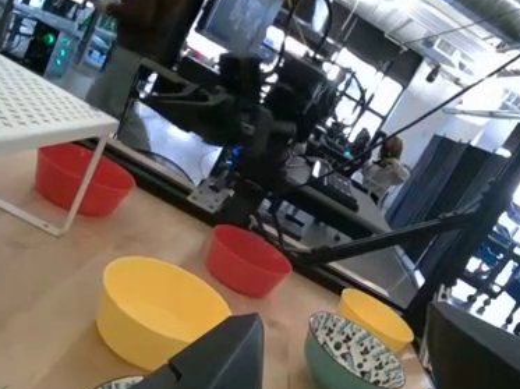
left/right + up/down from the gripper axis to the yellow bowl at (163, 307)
Left 138 mm, then down 148 mm
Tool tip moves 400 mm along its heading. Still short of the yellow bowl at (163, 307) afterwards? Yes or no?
No
